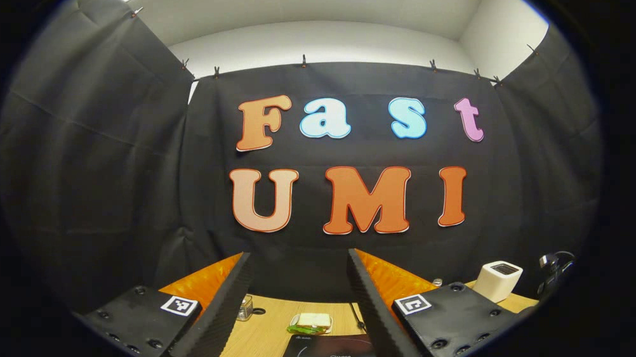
If I'm looking through this camera, how far away is the spot at pixel (x=379, y=122)? (Unit: inches) Roughly is fine. Tell me briefly. The estimated depth of the spot at pixel (x=379, y=122) from the camera is 34 inches.
Can you measure the spot at pixel (x=341, y=151) to the spot at pixel (x=157, y=67)? (Unit: inches) Roughly is fine. Tell me briefly. Straight-line distance, the spot at pixel (x=341, y=151) to the spot at pixel (x=157, y=67): 41 inches.
In this picture, how far from the camera is the spot at pixel (x=275, y=11)? (Unit: inches) Roughly is fine. Tell me briefly. The estimated depth of the spot at pixel (x=275, y=11) from the camera is 66 inches.
